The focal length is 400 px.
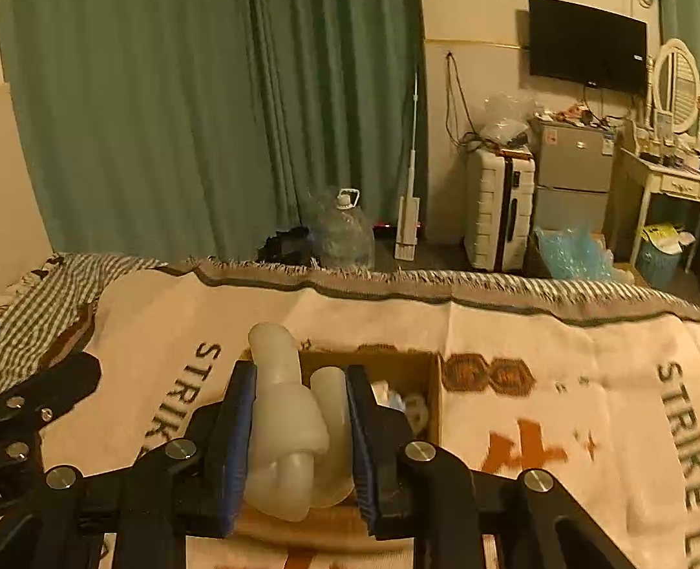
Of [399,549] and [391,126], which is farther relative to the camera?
[391,126]

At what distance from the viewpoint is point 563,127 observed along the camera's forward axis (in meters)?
1.512

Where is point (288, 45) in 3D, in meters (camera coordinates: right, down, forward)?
(-0.305, -1.320, 1.906)

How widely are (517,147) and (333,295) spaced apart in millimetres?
1407

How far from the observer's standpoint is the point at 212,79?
1.545 metres

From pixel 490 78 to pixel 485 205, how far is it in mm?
706

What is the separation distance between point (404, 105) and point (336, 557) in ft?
6.963

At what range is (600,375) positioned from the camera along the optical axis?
48.6cm

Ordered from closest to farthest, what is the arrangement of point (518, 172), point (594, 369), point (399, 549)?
1. point (399, 549)
2. point (594, 369)
3. point (518, 172)

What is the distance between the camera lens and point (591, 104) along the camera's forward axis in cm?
170.2

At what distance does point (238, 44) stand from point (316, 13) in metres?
0.468

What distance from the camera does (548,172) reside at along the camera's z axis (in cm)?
161.5

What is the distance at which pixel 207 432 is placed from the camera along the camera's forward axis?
86 millimetres

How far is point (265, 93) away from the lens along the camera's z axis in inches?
78.63

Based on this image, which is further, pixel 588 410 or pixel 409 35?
pixel 409 35

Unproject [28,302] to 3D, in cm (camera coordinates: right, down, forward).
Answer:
(-65.7, 4.5, 62.6)

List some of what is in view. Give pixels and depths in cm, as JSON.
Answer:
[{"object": "box", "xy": [397, 364], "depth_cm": 43.1}]

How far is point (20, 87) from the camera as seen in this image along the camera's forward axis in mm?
643
